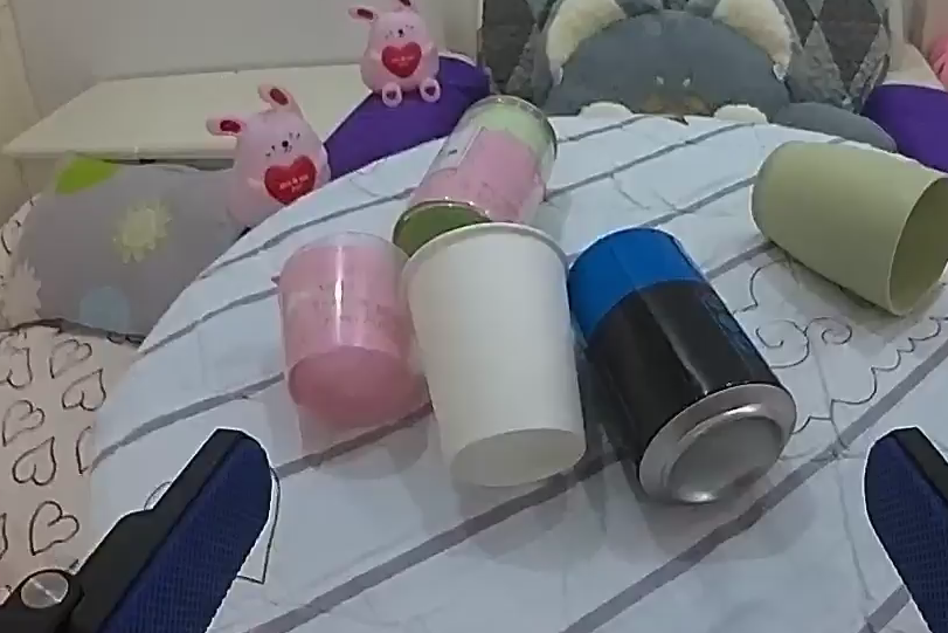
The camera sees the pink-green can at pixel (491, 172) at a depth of 0.382 m.
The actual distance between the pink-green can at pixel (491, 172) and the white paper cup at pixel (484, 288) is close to 0.113 m.
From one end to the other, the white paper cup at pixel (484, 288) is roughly 0.106 m.
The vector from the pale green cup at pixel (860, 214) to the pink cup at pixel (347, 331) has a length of 0.251 m.
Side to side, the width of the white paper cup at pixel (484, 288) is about 0.060 m.
